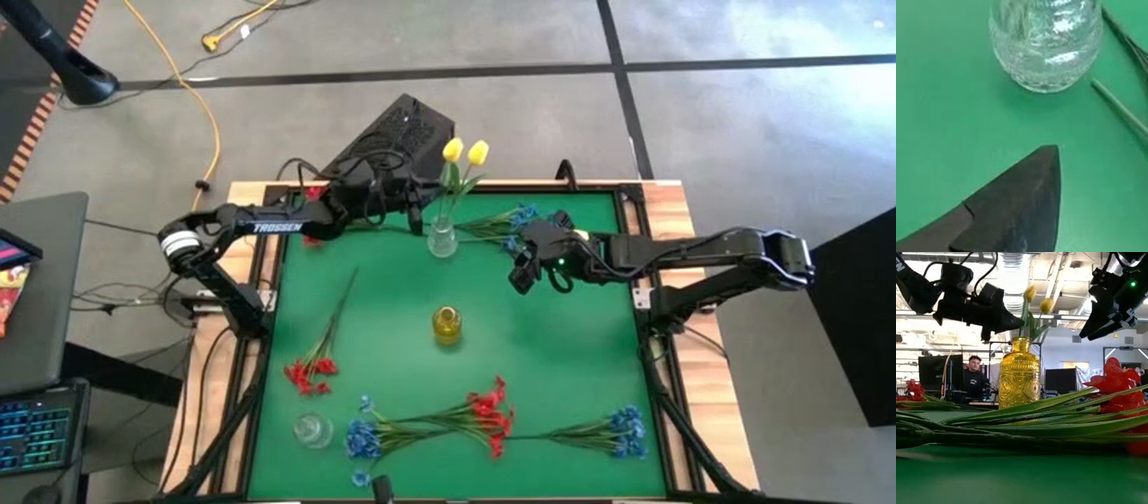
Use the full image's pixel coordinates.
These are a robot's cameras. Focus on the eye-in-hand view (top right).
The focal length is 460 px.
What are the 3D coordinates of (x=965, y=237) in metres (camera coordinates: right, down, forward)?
(-0.007, 0.015, 0.067)

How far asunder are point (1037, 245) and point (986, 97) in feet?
0.82

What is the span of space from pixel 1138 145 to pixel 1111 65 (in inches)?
2.78

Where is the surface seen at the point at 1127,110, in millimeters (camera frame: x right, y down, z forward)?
(75, -11, 314)

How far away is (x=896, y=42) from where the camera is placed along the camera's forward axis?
36.1 cm

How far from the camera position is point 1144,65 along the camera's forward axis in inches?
13.04

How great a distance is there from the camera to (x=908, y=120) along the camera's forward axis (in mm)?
327

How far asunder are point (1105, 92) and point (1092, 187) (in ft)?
0.24

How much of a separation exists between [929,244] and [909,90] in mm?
283

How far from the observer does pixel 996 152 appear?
0.31 meters

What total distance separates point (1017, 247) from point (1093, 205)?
21.8 cm

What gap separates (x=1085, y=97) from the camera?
329mm

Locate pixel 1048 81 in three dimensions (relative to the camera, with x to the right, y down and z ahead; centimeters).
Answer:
(1.9, -3.1, 31.0)

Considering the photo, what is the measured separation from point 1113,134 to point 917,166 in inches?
5.09

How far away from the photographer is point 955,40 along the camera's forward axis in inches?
14.16

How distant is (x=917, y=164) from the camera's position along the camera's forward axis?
31.0 cm

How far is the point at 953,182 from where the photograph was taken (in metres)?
0.30

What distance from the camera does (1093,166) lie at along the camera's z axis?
30.1 centimetres
